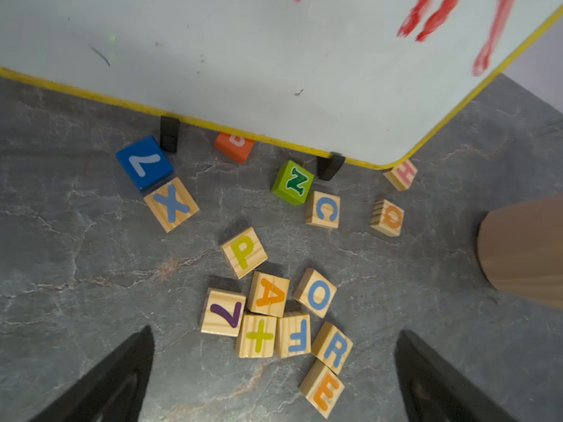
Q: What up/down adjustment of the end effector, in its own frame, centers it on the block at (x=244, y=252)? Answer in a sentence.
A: For the arm to point straight at the block at (x=244, y=252), its up/down shift in the tool frame is 0.040 m down.
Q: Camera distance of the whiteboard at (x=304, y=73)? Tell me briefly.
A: About 0.185 m.
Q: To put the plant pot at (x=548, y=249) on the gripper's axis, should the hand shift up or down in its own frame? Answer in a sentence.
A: In gripper coordinates, pointing straight at the plant pot at (x=548, y=249) requires the gripper to move down.
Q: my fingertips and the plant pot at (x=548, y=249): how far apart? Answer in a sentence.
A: I'd put it at 0.340 m.
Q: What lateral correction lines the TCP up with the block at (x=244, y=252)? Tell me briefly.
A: Looks like 0.017 m left.
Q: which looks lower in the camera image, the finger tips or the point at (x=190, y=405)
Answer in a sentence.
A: In the camera image, the point at (x=190, y=405) appears lower than the finger tips.
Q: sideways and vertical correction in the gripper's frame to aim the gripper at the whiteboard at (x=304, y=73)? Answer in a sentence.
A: The alignment correction needed for the whiteboard at (x=304, y=73) in the gripper frame is 0.029 m right and 0.084 m up.
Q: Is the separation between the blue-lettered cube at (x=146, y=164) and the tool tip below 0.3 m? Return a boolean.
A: true
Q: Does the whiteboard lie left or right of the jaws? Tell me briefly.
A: Should be right.
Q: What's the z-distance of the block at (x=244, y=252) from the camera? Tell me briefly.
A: Looks like 0.209 m.
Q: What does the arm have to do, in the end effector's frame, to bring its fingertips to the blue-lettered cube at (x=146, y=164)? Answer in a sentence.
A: The gripper should go 0.088 m left, 0.027 m up and 0.118 m forward.
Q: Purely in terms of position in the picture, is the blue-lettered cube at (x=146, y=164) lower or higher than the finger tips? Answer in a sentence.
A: In the picture, the blue-lettered cube at (x=146, y=164) appears higher than the finger tips.
